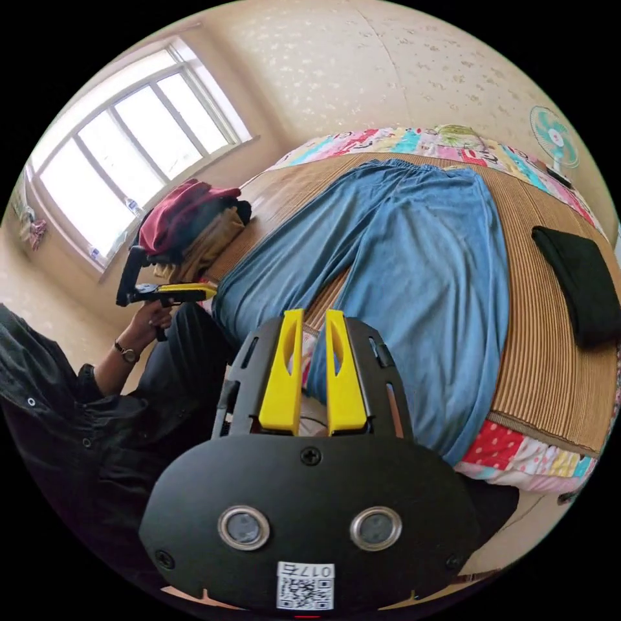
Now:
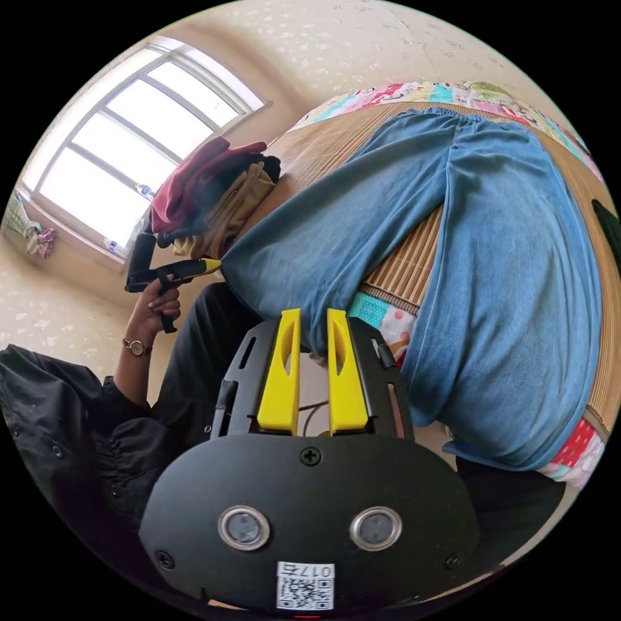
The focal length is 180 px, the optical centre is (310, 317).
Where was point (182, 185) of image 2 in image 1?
[169, 220]
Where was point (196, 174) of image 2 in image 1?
[181, 212]
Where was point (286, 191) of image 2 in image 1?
[253, 234]
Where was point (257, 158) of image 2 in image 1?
[232, 203]
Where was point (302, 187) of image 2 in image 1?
[264, 233]
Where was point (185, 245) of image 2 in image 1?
[165, 270]
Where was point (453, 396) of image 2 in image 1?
hidden
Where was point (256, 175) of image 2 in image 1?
[229, 218]
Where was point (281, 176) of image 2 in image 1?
[251, 219]
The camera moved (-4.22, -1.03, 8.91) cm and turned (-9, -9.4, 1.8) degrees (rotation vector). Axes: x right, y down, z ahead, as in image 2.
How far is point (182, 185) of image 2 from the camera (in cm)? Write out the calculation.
In image 1: (169, 220)
Lens distortion: too large to triangulate
Estimated depth ~ 26.4 cm
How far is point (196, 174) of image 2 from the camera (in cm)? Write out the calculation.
In image 1: (181, 212)
Lens distortion: too large to triangulate
Estimated depth ~ 26.9 cm
